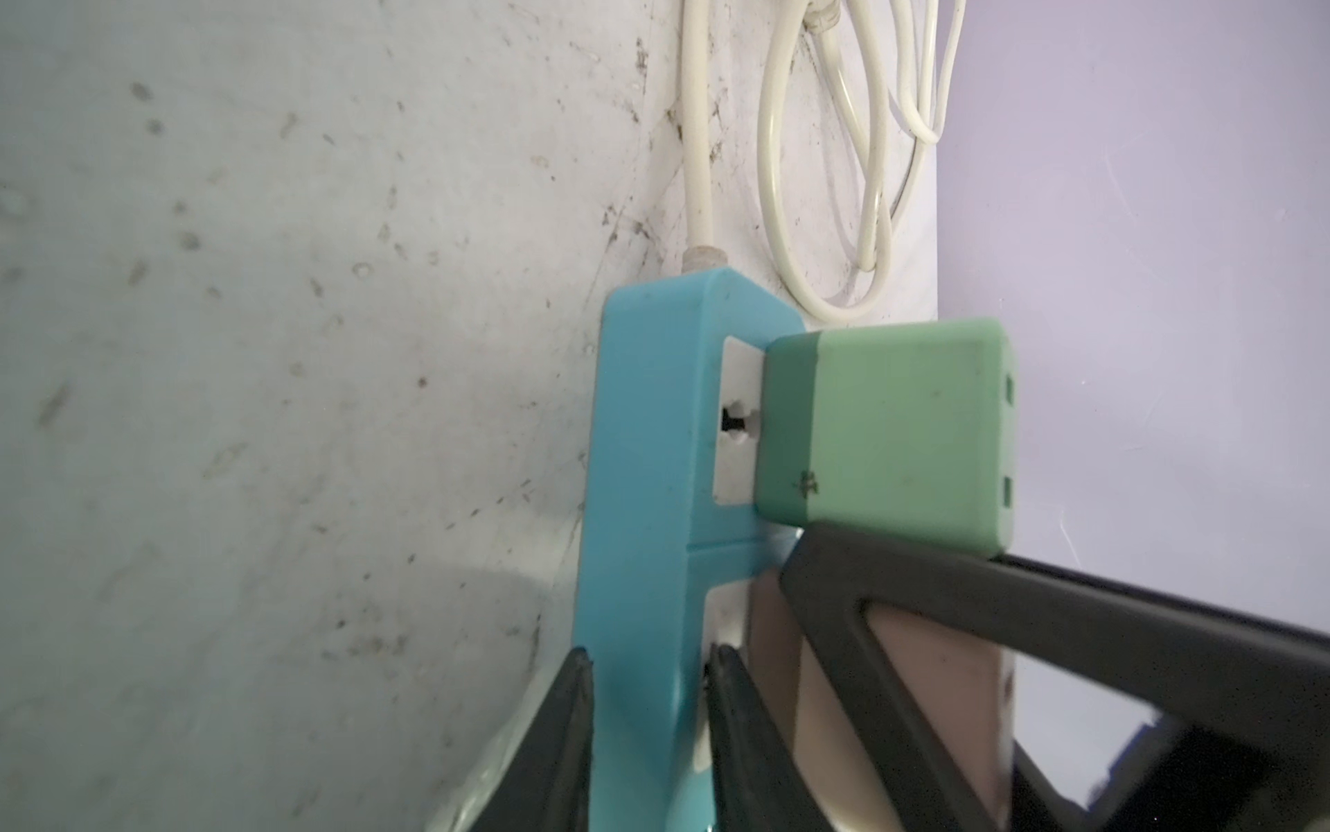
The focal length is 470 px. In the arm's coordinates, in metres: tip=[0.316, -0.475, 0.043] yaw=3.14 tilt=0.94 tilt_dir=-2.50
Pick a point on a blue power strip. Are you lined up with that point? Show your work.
Blue power strip: pixel (667, 544)
Spot straight below the gripper: (651, 680)
Offset right in the picture ≈ 0.000 m
Offset up in the picture ≈ 0.026 m
Picture right, in the arm's axes = (cos(yaw), sin(yaw)) = (cos(3.14), sin(3.14)) = (-1.000, 0.002)
Picture up, in the arm's axes = (-sin(yaw), cos(yaw)) = (-0.002, -1.000)
Move = offset right × picture right + offset up × picture up = 0.000 × (-1.000, 0.002) + 0.026 × (-0.002, -1.000) = (0.000, -0.026) m
Target = tip + move = (0.316, -0.475) + (0.000, -0.026) = (0.316, -0.501) m
Distance to move = √(0.000² + (-0.026)²) = 0.026 m
Lined up (within 0.02 m)? 0.026 ≥ 0.02, so no
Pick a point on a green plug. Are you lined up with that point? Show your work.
Green plug: pixel (889, 405)
Spot straight below the gripper: (651, 680)
Offset right in the picture ≈ 0.022 m
Offset up in the picture ≈ 0.051 m
Picture right, in the arm's axes = (cos(yaw), sin(yaw)) = (cos(3.14), sin(3.14)) = (-1.000, 0.002)
Picture up, in the arm's axes = (-sin(yaw), cos(yaw)) = (-0.002, -1.000)
Move = offset right × picture right + offset up × picture up = 0.022 × (-1.000, 0.002) + 0.051 × (-0.002, -1.000) = (-0.022, -0.051) m
Target = tip + move = (0.316, -0.475) + (-0.022, -0.051) = (0.294, -0.526) m
Distance to move = √((-0.022)² + (-0.051)²) = 0.056 m
Lined up (within 0.02 m)? 0.056 ≥ 0.02, so no
